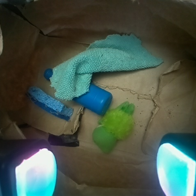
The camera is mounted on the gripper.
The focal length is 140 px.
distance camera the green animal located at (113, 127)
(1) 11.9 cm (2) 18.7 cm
(2) 18.7 cm
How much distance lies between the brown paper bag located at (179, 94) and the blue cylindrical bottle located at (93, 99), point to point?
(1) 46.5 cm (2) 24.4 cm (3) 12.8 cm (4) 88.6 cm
(3) 12.8 cm
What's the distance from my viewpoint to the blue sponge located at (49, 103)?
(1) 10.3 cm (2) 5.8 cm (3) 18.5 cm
(3) 18.5 cm
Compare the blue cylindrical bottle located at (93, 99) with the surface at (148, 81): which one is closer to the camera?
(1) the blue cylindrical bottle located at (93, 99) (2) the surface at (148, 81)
(1) the blue cylindrical bottle located at (93, 99)
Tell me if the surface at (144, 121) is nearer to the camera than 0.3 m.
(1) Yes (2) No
(1) Yes
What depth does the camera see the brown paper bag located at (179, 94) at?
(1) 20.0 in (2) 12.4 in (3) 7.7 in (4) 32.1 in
(3) 7.7 in
